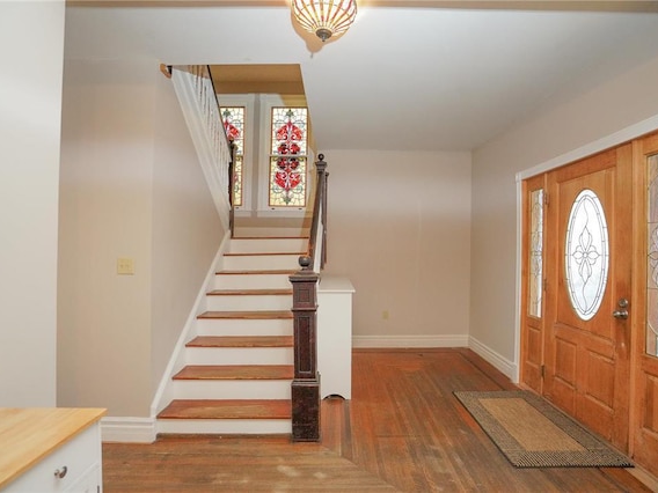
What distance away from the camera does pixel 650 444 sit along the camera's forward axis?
2.15 metres

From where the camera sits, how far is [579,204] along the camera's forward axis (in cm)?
290

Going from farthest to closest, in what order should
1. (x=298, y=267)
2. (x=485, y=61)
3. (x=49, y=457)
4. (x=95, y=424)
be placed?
(x=298, y=267)
(x=485, y=61)
(x=95, y=424)
(x=49, y=457)

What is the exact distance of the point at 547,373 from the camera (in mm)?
3242

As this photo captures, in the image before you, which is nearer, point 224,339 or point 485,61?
point 485,61

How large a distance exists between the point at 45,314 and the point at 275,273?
7.36ft

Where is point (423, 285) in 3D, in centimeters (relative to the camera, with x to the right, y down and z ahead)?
(127, 52, 503)

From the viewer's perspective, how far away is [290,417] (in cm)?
261

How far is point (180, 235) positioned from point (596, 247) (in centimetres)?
315

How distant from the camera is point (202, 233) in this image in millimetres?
3576

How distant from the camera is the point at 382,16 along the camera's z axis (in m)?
2.05

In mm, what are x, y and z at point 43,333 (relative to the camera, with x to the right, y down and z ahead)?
(-1167, 358, 1585)

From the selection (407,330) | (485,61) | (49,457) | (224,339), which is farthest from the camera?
(407,330)

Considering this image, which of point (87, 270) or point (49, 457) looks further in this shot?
point (87, 270)

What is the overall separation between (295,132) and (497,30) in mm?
3883

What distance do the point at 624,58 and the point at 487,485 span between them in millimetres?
2674

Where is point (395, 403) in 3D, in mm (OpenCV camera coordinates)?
(569, 1336, 3200)

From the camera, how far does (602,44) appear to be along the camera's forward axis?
2.21 m

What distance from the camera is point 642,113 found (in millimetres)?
2221

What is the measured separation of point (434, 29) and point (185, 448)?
9.85ft

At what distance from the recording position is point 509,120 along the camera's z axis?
367cm

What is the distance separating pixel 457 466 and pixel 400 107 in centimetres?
284

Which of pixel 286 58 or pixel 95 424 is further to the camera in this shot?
pixel 286 58
